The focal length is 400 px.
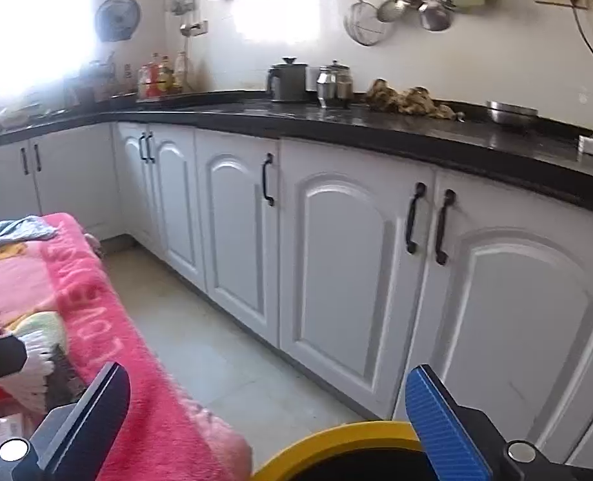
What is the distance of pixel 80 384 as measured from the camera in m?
0.291

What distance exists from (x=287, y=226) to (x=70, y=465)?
870 mm

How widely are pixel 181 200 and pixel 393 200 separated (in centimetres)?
86.8

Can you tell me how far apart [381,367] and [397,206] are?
1.186ft

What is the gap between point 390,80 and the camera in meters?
1.222

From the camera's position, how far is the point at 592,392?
45.6 centimetres

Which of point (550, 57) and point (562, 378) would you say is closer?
point (562, 378)

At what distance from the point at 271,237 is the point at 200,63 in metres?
1.499

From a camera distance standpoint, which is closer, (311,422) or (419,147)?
(419,147)

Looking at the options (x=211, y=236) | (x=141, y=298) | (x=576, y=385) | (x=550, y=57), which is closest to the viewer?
(x=576, y=385)

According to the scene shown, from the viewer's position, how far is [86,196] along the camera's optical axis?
5.596 feet

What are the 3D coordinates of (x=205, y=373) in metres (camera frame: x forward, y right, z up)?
(1.140, -0.276, -0.407)

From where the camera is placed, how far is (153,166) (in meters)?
1.456

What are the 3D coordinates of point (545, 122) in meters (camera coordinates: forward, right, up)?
(0.862, 0.661, 0.320)

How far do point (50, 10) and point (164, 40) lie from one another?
0.778 metres

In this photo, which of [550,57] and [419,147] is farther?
[550,57]

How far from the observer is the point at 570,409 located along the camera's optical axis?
19.23 inches

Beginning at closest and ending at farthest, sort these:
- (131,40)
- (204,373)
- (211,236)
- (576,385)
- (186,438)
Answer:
(186,438) < (576,385) < (204,373) < (211,236) < (131,40)

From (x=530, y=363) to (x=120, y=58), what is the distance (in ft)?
8.080

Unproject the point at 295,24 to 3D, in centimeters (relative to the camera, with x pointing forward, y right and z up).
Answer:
(144.5, 1.1, 88.2)

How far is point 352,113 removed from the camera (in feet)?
3.054

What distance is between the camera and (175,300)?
1.522 meters

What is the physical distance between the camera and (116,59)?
2040 millimetres
